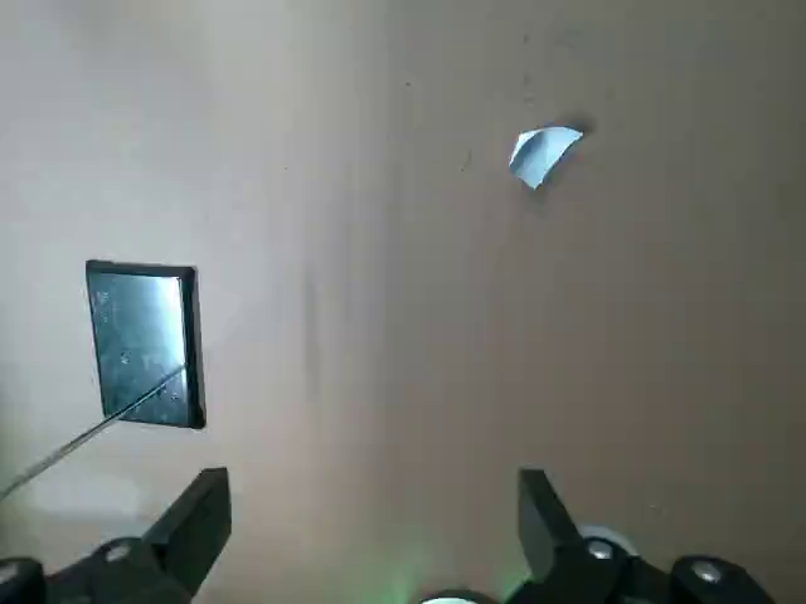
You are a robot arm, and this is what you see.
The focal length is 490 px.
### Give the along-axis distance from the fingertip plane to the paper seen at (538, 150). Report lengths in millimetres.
359 mm forward.

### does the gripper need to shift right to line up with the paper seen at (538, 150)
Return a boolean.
true

